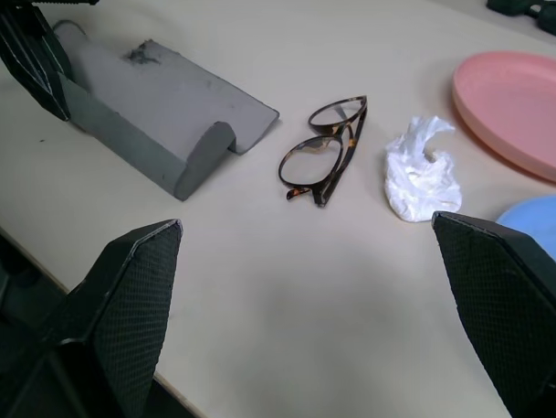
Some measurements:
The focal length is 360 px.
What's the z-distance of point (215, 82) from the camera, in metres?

About 0.328 metres.

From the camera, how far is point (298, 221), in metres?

That's 0.245 metres.

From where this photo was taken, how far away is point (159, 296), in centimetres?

Approximately 8.3 centimetres.

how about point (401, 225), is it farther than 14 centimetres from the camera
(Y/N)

Y

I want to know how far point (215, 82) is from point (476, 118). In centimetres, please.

~23.3 centimetres

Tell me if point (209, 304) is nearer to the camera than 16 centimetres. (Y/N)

N

